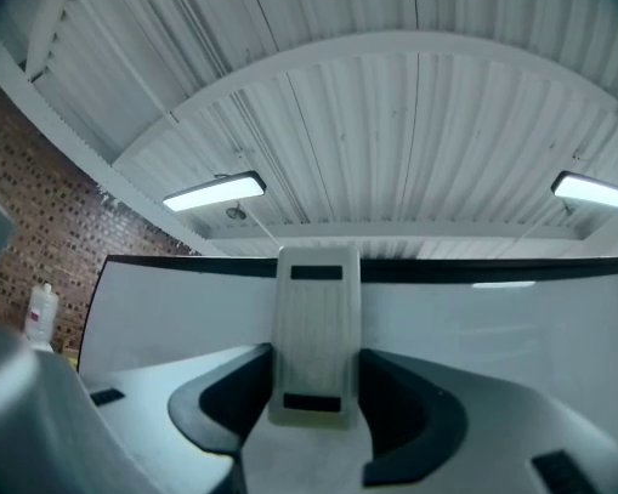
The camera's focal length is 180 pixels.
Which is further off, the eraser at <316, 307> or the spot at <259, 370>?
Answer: eraser at <316, 307>
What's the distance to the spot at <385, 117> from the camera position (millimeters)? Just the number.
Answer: 1036
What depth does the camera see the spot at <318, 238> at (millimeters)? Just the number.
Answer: 2314
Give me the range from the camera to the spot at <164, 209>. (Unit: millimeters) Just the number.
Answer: 2243
